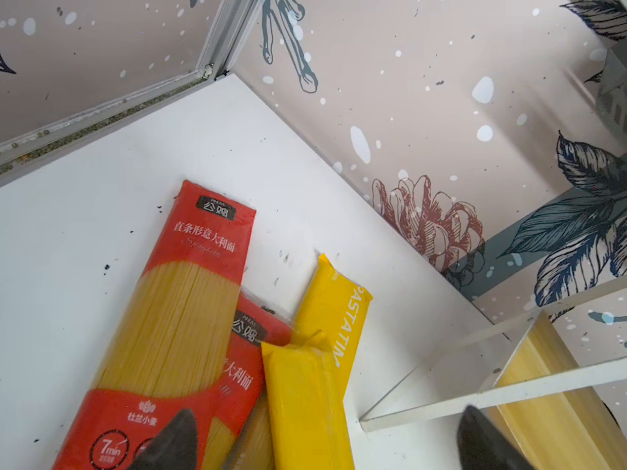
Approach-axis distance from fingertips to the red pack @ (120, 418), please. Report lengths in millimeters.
approx. 88 mm

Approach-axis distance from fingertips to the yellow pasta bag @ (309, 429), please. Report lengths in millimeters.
approx. 125 mm

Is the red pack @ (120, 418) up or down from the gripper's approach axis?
down

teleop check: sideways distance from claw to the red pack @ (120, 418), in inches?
5.2 in to the left

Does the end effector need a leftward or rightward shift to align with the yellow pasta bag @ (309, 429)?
left

